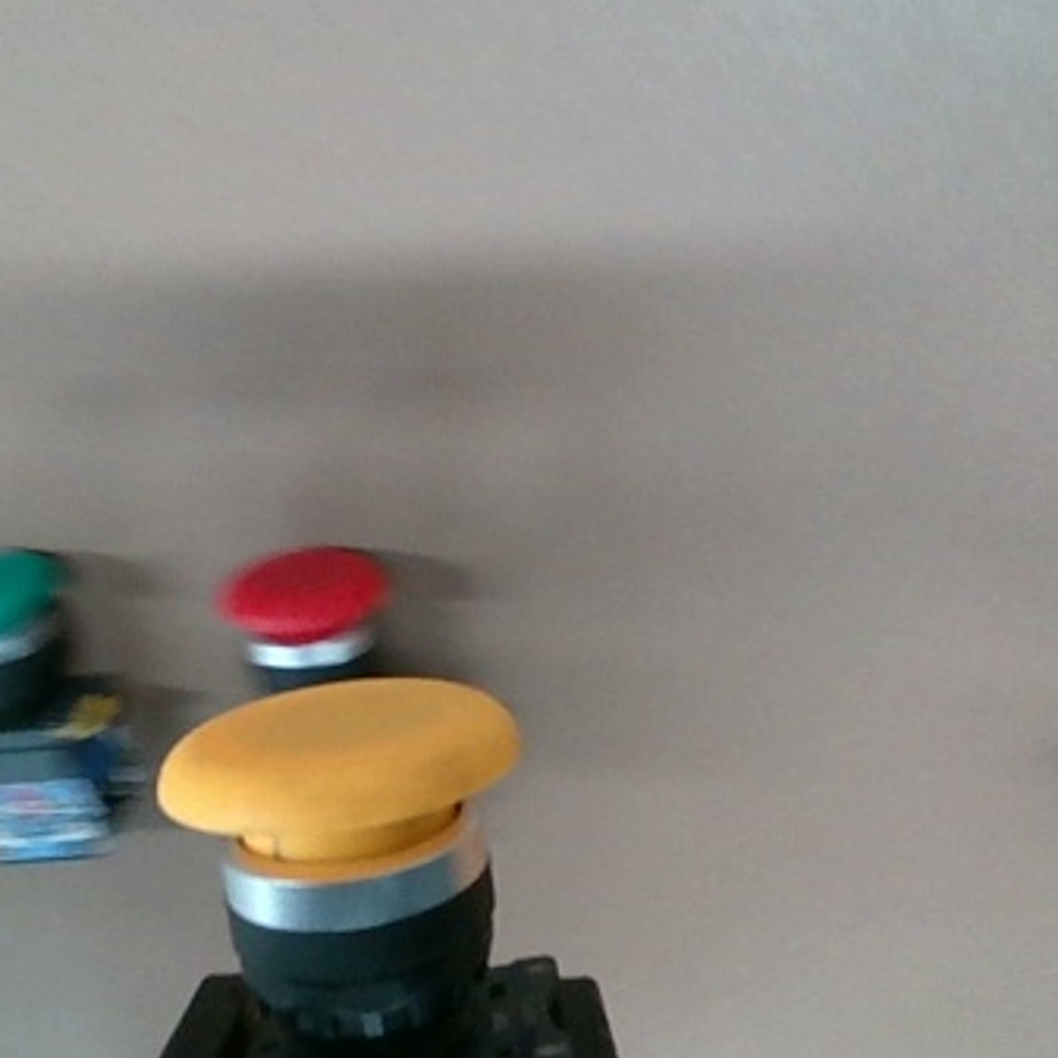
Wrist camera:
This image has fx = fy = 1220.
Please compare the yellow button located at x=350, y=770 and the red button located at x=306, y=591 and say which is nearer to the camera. the yellow button
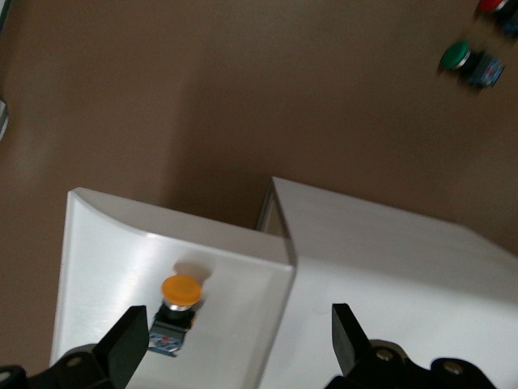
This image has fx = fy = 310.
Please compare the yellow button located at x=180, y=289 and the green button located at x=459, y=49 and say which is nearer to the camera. the yellow button
